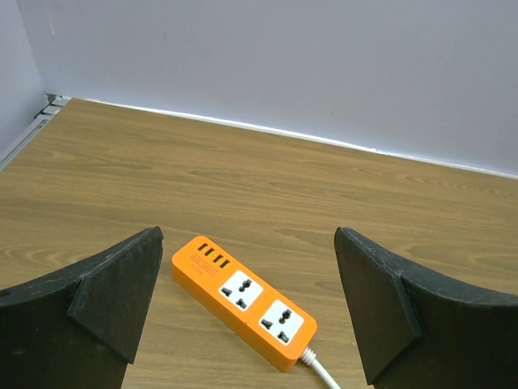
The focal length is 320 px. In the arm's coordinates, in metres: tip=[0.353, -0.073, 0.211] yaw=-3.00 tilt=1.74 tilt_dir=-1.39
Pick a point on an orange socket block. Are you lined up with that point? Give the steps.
Orange socket block: at (269, 322)
Where the gripper would land, going straight down: (211, 385)
Gap right in the image ≈ 0.045 m
Gap up in the image ≈ 0.047 m
Image right, in the arm's axes = (cos(yaw), sin(yaw)) = (cos(-3.00), sin(-3.00)) = (-0.990, -0.141)
Image up, in the arm's axes = (-sin(yaw), cos(yaw)) = (0.141, -0.990)
Move = gap right × image right + gap up × image up = 0.045 × (-0.990, -0.141) + 0.047 × (0.141, -0.990) = (-0.038, -0.053) m
Goal = tip + move = (0.353, -0.073) + (-0.038, -0.053) = (0.315, -0.126) m
Distance to move = √((-0.038)² + (-0.053)²) = 0.065 m
Lined up (within 0.02 m)? 0.065 ≥ 0.02, so no
